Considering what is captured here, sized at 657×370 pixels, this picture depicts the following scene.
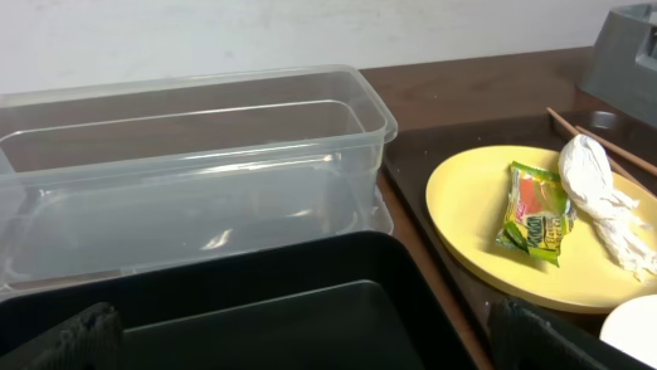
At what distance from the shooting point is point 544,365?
0.080 meters

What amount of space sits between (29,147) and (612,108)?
0.640 metres

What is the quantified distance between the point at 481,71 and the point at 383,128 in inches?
16.04

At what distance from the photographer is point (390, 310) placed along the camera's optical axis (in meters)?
0.278

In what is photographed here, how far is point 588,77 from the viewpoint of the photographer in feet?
1.804

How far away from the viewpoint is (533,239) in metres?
0.306

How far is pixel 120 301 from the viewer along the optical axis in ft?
0.831

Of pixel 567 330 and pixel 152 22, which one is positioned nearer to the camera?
pixel 567 330

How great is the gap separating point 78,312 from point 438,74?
1.744 feet

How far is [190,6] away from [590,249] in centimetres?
50.0

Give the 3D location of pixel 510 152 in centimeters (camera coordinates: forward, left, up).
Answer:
(40.0, -17.3, 3.1)

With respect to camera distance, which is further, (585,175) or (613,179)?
(613,179)

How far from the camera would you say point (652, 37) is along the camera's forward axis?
0.470 meters

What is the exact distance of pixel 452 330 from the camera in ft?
0.756

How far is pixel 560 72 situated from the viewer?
23.99 inches

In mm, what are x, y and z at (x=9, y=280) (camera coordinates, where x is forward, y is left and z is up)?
(280, 231, -69)

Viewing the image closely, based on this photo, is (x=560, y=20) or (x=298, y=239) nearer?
(x=298, y=239)

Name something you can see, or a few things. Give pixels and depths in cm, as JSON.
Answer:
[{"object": "paper", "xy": [608, 203], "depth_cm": 33.3}, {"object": "packet", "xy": [538, 209], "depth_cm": 34.5}, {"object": "tub", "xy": [162, 95], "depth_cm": 35.0}]
